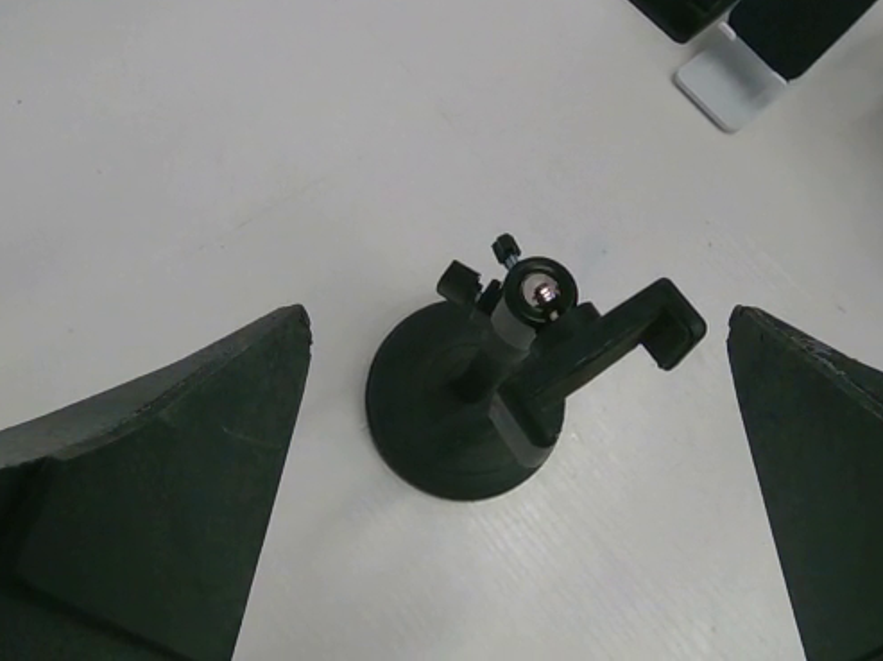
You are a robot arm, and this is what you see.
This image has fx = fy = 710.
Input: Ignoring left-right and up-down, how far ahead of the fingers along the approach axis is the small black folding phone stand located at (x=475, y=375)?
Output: 9.5 centimeters
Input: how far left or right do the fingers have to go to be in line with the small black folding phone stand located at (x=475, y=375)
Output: 2.4 centimeters to the left
